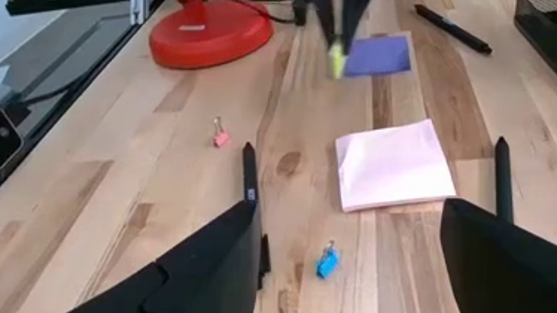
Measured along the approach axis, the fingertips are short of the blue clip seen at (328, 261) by 5.8 in.
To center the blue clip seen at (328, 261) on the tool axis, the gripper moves 0.2 in to the left and 4.6 in down.
